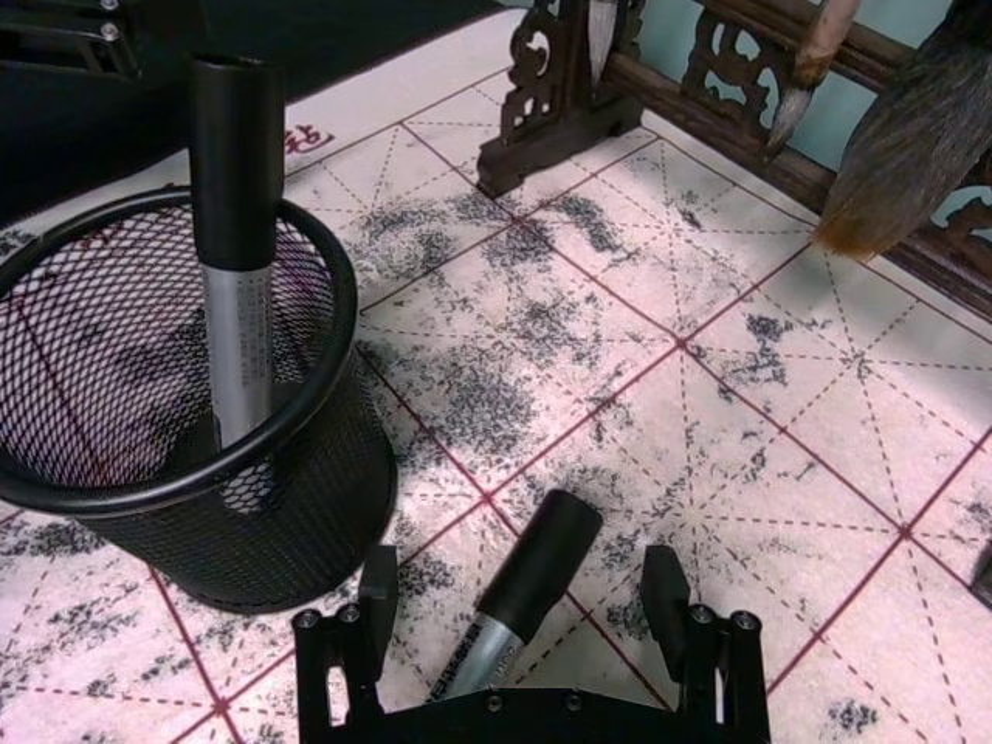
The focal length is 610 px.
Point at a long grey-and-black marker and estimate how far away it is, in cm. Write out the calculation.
Pixel: (543, 564)
Endpoints: (487, 588), (540, 622)
Size in pixels = √((540 − 487)² + (622 − 588)²) = 63 px
Physical size ≈ 1.8 cm
Distance from the camera = focal length × physical size / size in pixels = 610 × 1.8 / 63 = 17.4 cm
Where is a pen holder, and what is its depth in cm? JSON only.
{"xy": [259, 523], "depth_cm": 14.2}
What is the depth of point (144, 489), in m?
0.109
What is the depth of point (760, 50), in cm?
20.4
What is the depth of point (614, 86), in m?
0.256
